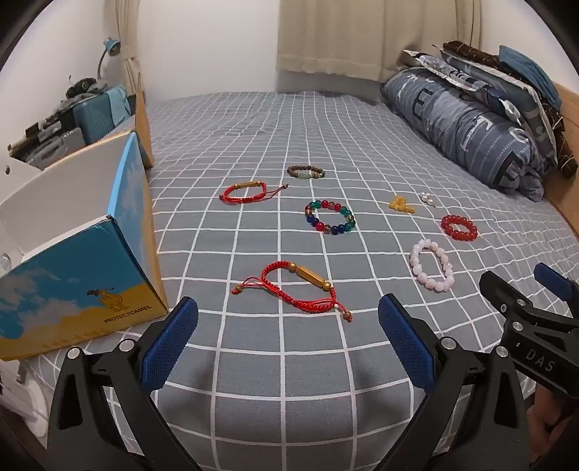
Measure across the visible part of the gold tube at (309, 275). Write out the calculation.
Real span ≈ 3.1 cm
Endpoints: (296, 268), (323, 284)
Apparent span = √((323 - 296)² + (284 - 268)²) = 31 px
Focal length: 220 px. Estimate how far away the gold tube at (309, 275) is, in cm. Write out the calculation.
Distance from the camera = focal length · real span / apparent span = 220 · 3.1 / 31 = 22.0 cm
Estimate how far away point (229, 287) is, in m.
0.204
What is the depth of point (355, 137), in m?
0.638
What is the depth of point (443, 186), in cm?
39.6
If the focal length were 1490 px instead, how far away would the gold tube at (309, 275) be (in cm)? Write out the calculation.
Distance from the camera = focal length · real span / apparent span = 1490 · 3.1 / 31 = 149.0 cm
